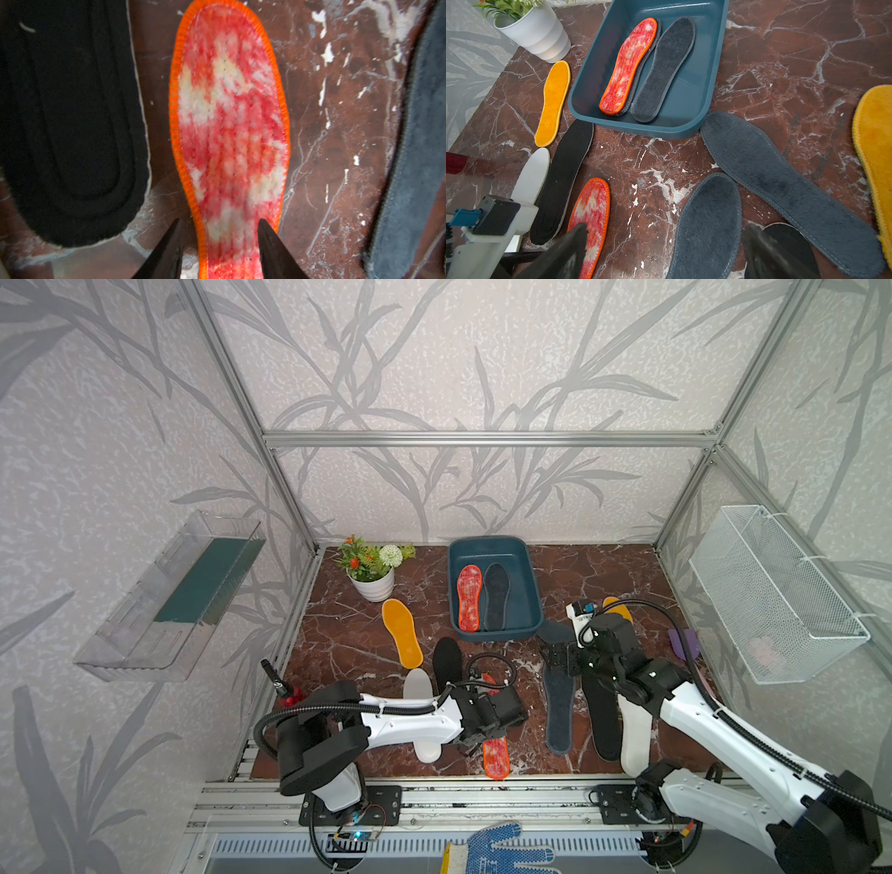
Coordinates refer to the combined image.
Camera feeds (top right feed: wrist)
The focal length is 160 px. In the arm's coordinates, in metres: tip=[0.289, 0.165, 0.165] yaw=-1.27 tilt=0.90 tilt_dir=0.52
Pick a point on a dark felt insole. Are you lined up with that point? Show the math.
Dark felt insole: at (710, 224)
Going straight down, the gripper lands at: (690, 220)
Offset right in the picture: about 0.026 m
Offset up in the picture: about -0.005 m
Picture right, in the arm's axes = (cos(yaw), sin(yaw)) = (cos(-1.27), sin(-1.27)) = (0.296, -0.955)
Picture up, in the arm's axes = (-sin(yaw), cos(yaw)) = (0.955, 0.296)
Move = offset right * picture right + offset up * picture up = 0.026 * (0.296, -0.955) + (-0.005) * (0.955, 0.296) = (0.003, -0.026) m
Target = tip + move = (0.289, 0.165) + (0.003, -0.026) = (0.292, 0.139) m
Length of the move = sqrt(0.003^2 + (-0.026)^2) = 0.026 m
Lined up (within 0.02 m)? 0.026 >= 0.02, so no
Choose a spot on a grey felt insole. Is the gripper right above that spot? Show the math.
Grey felt insole: at (663, 70)
Going straight down, the gripper lands at: (690, 220)
Offset right in the picture: about -0.041 m
Offset up in the picture: about 0.260 m
Picture right, in the arm's axes = (cos(yaw), sin(yaw)) = (cos(-1.27), sin(-1.27)) = (0.296, -0.955)
Picture up, in the arm's axes = (-sin(yaw), cos(yaw)) = (0.955, 0.296)
Move = offset right * picture right + offset up * picture up = -0.041 * (0.296, -0.955) + 0.260 * (0.955, 0.296) = (0.236, 0.116) m
Target = tip + move = (0.289, 0.165) + (0.236, 0.116) = (0.525, 0.281) m
Length of the move = sqrt(0.236^2 + 0.116^2) = 0.263 m
Lined up (within 0.02 m)? 0.263 >= 0.02, so no
